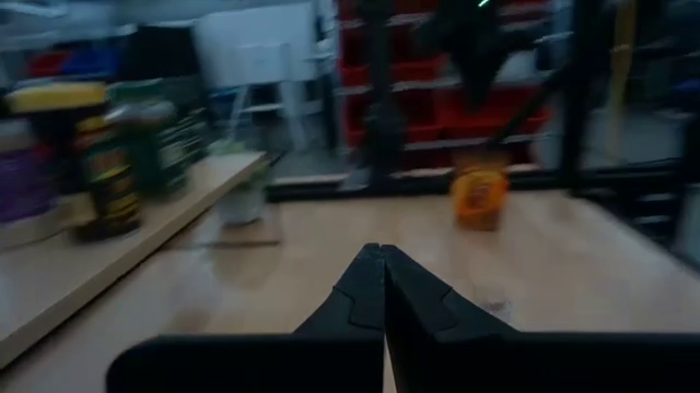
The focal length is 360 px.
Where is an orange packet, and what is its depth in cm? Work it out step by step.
Position in the image: (479, 183)
Endpoints: (479, 152), (479, 229)
Span in pixels = 229 - 152 = 77 px
Physical span ~ 12.0 cm
Distance = focal length * physical span / span in pixels = 360 * 12.0 / 77 = 56.1 cm
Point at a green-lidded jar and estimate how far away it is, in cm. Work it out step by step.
Position in the image: (144, 114)
Endpoints: (129, 82), (176, 197)
Span in pixels = sqrt((176 - 129)**2 + (197 - 82)**2) = 124 px
Physical span ~ 10.6 cm
Distance = focal length * physical span / span in pixels = 360 * 10.6 / 124 = 30.8 cm
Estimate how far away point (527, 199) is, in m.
0.658
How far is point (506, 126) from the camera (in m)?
0.693
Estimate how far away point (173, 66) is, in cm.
350.9
